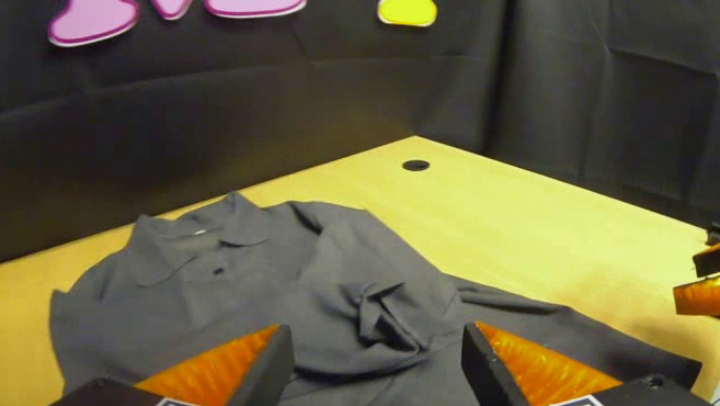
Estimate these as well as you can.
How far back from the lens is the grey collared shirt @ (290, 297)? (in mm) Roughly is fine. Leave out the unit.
331
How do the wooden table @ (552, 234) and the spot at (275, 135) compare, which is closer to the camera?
wooden table @ (552, 234)
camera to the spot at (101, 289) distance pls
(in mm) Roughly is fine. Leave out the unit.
333
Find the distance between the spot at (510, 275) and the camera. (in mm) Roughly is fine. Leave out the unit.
394
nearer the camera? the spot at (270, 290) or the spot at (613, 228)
spot at (270, 290)
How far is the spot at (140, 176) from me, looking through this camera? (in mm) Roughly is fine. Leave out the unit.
455
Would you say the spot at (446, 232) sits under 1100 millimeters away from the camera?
yes
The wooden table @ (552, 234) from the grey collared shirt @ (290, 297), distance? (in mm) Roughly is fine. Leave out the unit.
377
